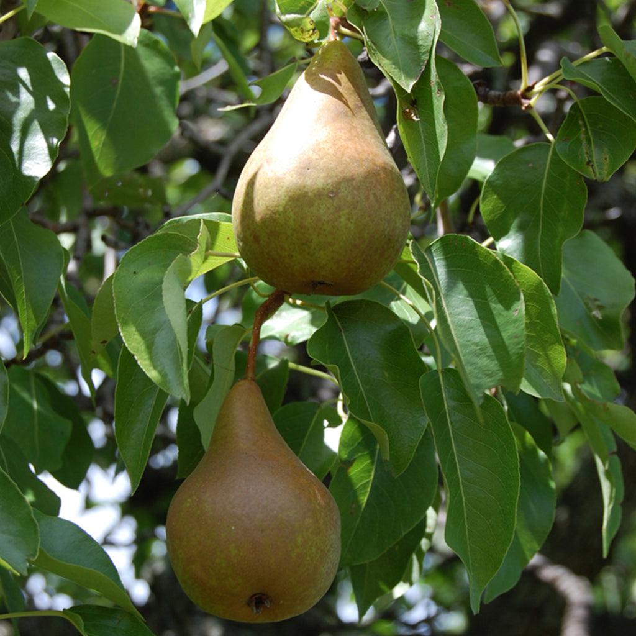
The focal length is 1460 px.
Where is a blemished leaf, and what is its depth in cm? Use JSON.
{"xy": [474, 475], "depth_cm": 56.7}
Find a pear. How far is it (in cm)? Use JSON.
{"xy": [322, 187], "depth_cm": 53.6}
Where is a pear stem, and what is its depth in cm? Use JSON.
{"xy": [257, 327], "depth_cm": 58.8}
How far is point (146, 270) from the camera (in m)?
0.544
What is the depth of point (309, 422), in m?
0.701
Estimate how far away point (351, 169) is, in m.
0.541
